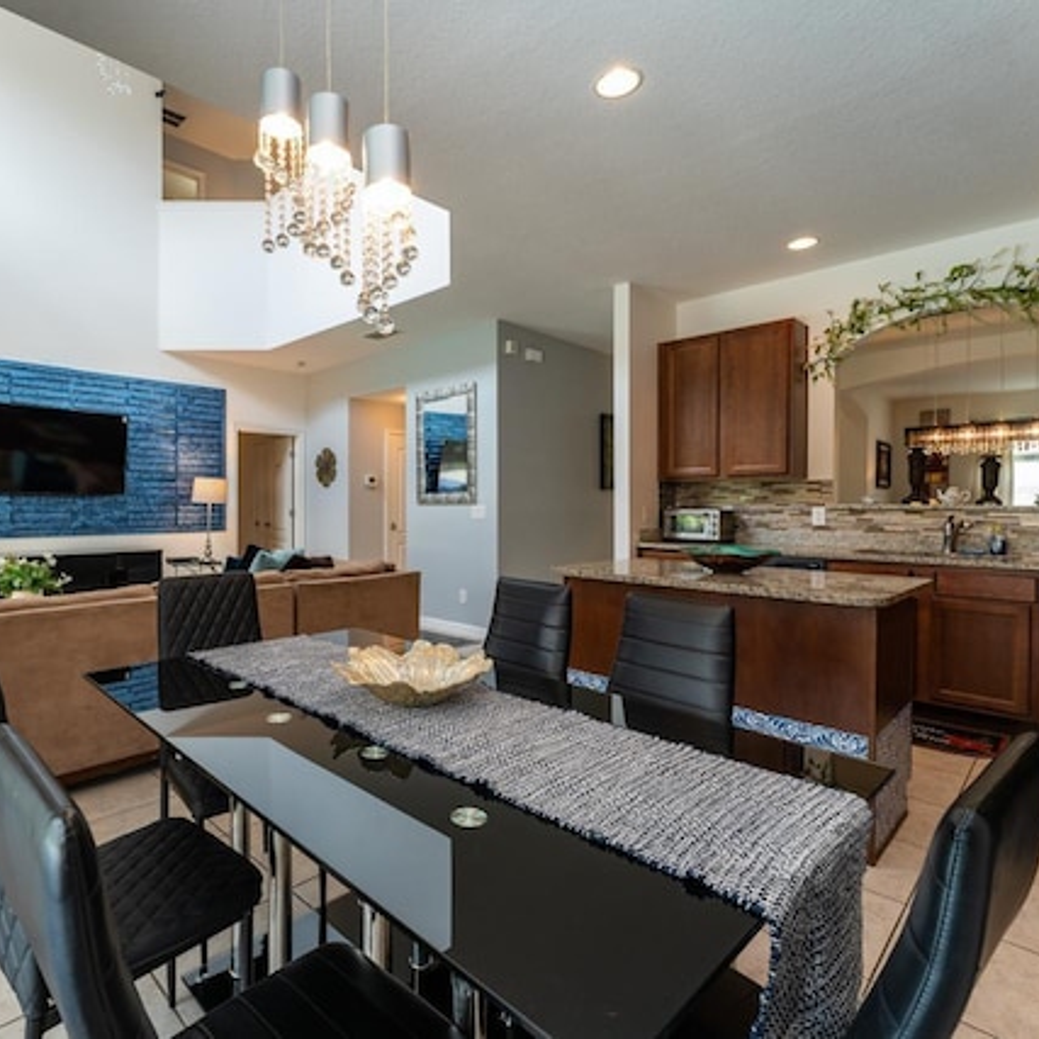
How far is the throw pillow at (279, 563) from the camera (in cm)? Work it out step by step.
Edges: (250, 562), (304, 556)
True size ≈ 38.1 cm
Size in the image = √((304 - 250)² + (562 - 556)²) = 54 px
Focal length ≈ 670 px
Distance = focal length × true size / size in the image = 670 × 38.1 / 54 = 472.7 cm
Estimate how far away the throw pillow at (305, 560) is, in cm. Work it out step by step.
Edges: (284, 563), (334, 562)
True size ≈ 31.5 cm
Size in the image = √((334 - 284)² + (563 - 562)²) = 50 px
Distance = focal length × true size / size in the image = 670 × 31.5 / 50 = 422.1 cm
